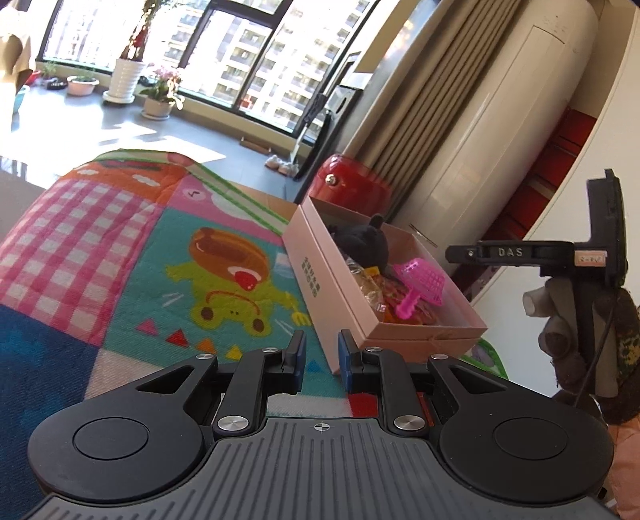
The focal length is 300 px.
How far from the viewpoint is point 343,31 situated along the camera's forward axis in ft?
7.403

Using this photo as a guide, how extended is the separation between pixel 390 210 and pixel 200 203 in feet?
3.422

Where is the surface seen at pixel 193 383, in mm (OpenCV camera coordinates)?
(-35, 33, 73)

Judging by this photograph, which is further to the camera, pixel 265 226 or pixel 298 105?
pixel 298 105

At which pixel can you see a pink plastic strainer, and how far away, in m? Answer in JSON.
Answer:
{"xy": [421, 282], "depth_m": 0.345}

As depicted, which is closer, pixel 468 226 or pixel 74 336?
pixel 74 336

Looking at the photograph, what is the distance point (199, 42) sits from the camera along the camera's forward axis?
209.3 centimetres

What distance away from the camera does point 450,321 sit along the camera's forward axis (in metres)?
0.366

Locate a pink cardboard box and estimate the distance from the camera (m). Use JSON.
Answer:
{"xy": [320, 275], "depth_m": 0.292}

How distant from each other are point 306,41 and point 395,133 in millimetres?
2045

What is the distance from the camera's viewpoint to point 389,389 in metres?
0.075

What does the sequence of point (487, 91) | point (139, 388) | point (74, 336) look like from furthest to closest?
point (487, 91) → point (74, 336) → point (139, 388)

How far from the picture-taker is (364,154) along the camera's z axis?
1.145 m

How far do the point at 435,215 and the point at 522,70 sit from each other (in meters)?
0.683

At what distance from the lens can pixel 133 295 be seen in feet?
0.653

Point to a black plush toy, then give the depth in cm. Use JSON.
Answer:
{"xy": [362, 239], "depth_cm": 34.9}

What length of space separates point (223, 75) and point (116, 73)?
106.0 cm

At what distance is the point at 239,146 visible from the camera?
2.429m

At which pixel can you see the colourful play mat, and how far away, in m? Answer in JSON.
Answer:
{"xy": [119, 248], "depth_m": 0.224}

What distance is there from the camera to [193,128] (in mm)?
2252

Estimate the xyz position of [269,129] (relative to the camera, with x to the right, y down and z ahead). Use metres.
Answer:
(-0.501, -1.283, 2.615)
